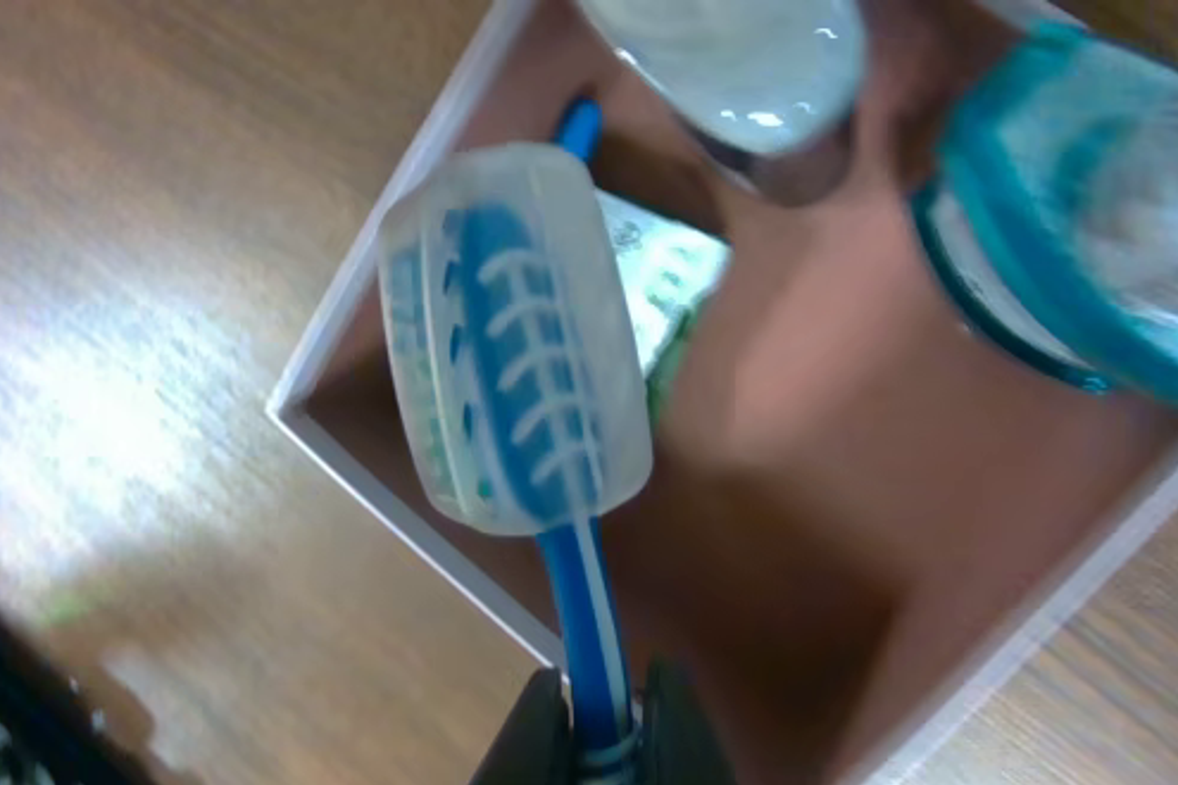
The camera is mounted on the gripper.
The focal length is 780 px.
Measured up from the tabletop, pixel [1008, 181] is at 13.2 cm.
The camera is 28.1 cm above the tabletop.
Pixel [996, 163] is 13.2 cm above the tabletop.
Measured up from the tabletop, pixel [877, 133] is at 0.0 cm.
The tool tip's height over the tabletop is 19.5 cm.
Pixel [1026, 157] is 13.5 cm above the tabletop.
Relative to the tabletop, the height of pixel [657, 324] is 2.8 cm.
